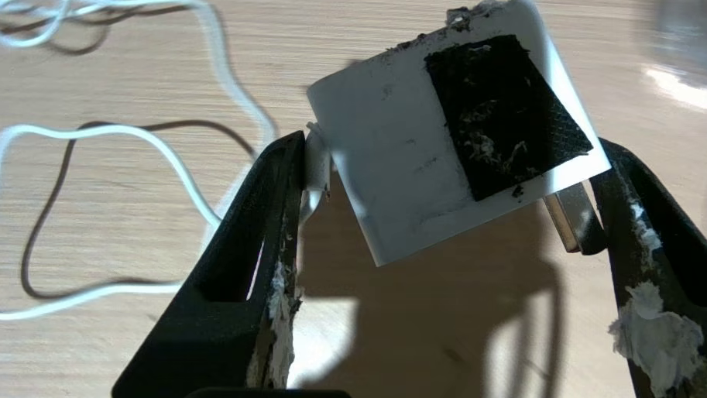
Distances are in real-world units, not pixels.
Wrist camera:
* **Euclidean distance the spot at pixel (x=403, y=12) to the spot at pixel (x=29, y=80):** 195 mm
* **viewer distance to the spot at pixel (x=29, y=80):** 270 mm
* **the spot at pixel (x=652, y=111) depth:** 252 mm
